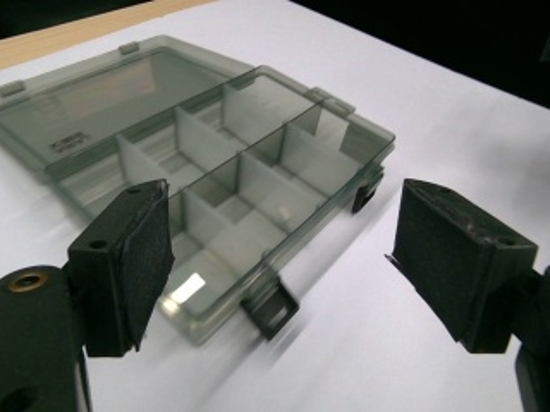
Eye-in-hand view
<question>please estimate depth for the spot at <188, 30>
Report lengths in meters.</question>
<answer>0.435 m.</answer>
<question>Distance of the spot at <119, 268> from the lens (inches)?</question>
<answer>2.8 in.</answer>
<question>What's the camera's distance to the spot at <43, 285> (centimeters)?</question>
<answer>6.8 cm.</answer>
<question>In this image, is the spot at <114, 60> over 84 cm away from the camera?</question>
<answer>No.</answer>
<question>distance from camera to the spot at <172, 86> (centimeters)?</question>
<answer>34.0 cm.</answer>
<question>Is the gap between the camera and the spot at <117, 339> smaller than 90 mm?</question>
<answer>Yes.</answer>
